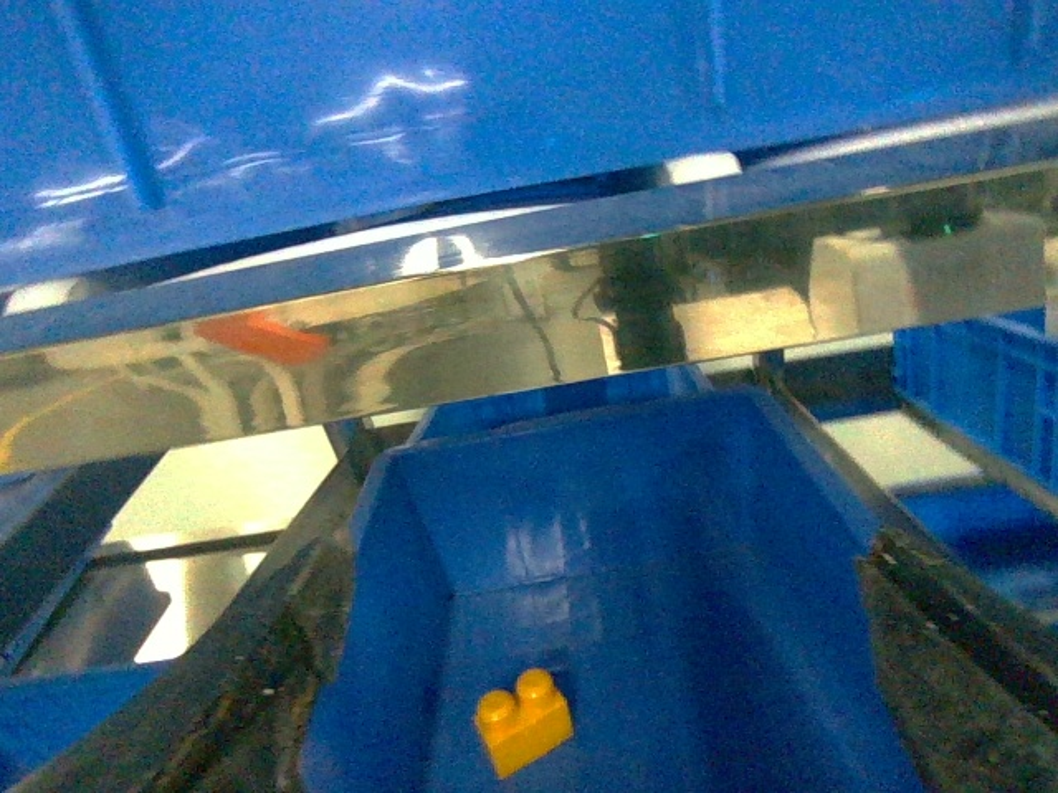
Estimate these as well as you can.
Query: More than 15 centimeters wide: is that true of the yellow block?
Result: No.
